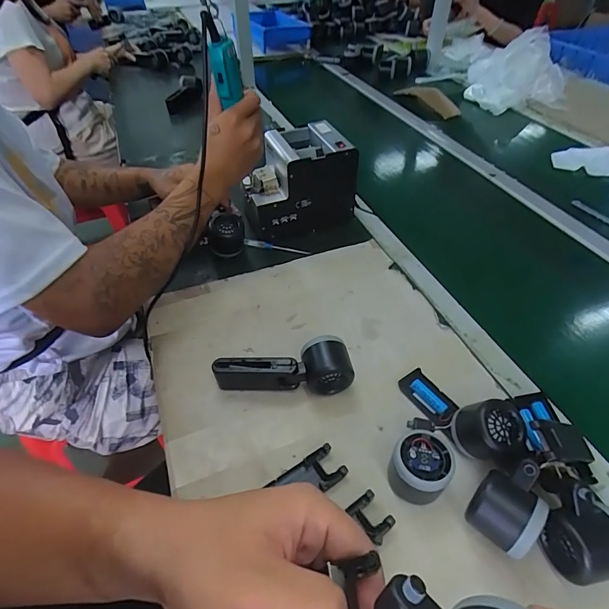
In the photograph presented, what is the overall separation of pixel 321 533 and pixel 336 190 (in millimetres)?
579

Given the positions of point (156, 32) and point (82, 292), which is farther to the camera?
point (156, 32)

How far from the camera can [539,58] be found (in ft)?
3.720

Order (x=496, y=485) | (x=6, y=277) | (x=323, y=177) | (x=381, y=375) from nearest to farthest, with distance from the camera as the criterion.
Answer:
(x=496, y=485) < (x=6, y=277) < (x=381, y=375) < (x=323, y=177)

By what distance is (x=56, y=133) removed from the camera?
1325 mm

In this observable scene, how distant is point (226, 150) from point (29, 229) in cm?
27.7

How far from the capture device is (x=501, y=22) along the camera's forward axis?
155.2cm

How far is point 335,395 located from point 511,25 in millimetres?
1824

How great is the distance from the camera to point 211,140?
56.4 centimetres

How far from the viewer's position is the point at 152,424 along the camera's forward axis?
73.8 cm

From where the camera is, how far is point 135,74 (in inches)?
57.43

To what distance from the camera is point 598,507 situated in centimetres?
35.3

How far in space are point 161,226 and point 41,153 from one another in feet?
1.228

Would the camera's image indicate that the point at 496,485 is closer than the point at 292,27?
Yes

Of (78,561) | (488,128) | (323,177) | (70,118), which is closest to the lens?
(78,561)

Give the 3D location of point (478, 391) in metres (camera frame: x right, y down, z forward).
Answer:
(0.220, 0.110, 0.499)

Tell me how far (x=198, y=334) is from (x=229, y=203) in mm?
241

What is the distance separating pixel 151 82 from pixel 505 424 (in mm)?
1552

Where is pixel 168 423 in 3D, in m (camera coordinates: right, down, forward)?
(-0.162, 0.141, 0.470)

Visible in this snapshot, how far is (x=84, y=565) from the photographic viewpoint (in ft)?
0.736

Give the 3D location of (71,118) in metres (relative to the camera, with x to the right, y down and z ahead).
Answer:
(-0.793, -0.633, 1.347)

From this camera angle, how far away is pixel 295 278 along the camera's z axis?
0.642m

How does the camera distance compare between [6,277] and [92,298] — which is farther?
[92,298]
